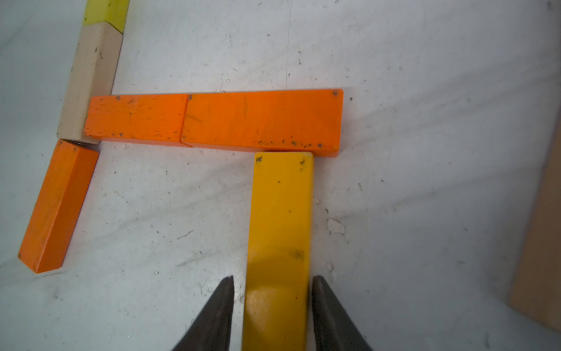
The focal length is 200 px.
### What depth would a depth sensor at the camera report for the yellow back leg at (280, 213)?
Approximately 3.4 inches.

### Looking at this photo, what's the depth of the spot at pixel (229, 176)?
Approximately 4.4 inches.

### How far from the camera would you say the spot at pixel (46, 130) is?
About 6.6 inches.

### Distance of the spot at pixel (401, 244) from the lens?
Roughly 3.4 inches from the viewpoint.

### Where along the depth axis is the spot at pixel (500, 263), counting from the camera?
3.0 inches, roughly.

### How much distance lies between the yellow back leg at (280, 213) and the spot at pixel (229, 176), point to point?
Looks like 1.7 inches.

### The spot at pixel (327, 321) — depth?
Approximately 2.8 inches.

